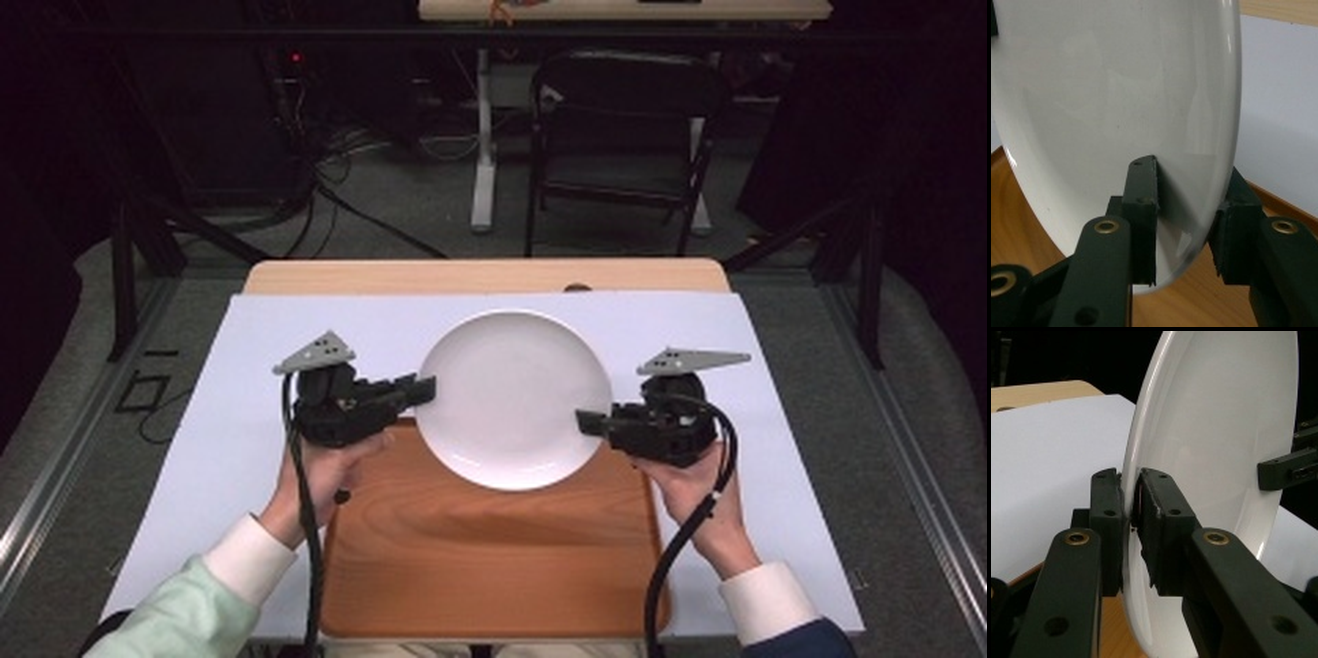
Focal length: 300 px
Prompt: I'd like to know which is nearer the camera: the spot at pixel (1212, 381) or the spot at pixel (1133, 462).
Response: spot at pixel (1133, 462)

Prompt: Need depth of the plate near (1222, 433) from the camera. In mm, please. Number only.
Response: 192

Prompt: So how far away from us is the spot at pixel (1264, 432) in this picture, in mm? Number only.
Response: 225

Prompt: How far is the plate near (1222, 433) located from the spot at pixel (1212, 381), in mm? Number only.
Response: 35

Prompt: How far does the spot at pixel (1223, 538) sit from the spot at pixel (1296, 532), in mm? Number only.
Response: 465

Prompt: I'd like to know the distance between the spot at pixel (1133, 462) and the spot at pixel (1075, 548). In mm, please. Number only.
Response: 40

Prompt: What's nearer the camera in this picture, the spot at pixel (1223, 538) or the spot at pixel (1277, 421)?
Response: spot at pixel (1223, 538)

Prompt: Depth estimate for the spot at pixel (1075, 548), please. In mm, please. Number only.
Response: 68

